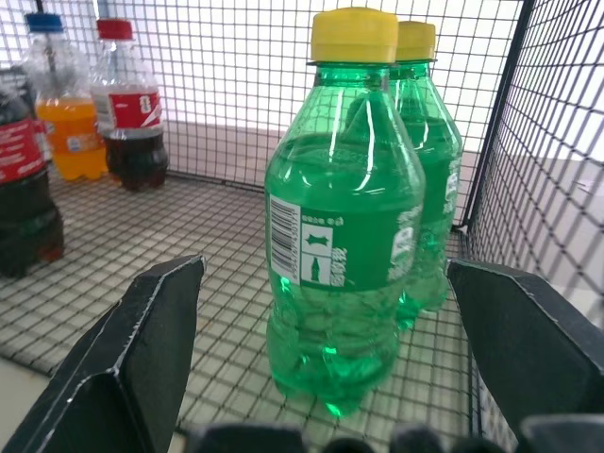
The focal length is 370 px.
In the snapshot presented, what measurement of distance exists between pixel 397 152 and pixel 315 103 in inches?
1.39

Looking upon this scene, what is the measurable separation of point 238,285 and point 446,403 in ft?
0.48

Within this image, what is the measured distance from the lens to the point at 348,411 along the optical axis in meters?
0.18

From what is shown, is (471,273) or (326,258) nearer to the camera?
(471,273)

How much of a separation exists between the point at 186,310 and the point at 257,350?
0.14m

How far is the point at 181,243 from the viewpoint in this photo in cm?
31.2

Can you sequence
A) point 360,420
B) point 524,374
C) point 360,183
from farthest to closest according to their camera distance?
point 360,420 → point 360,183 → point 524,374

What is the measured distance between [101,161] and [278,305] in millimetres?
353

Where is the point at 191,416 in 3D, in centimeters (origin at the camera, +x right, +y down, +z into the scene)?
(-5.1, 8.7, 17.4)

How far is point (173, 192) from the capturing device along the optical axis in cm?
40.7

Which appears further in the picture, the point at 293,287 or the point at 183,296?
the point at 293,287

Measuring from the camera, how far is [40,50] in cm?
35.8

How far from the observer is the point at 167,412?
72 mm

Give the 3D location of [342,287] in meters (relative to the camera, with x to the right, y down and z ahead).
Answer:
(0.016, 0.022, 0.142)

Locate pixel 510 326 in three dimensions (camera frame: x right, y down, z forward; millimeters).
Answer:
(43, 20, 77)

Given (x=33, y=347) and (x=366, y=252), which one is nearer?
(x=366, y=252)

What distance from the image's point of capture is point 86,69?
387mm

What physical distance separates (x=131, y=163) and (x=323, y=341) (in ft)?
0.98

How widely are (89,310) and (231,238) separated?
0.12 meters

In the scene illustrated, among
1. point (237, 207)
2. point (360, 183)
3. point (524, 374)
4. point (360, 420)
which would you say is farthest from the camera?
point (237, 207)

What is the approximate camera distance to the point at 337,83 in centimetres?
13.2

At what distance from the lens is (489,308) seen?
0.09 m

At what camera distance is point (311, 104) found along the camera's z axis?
0.461ft
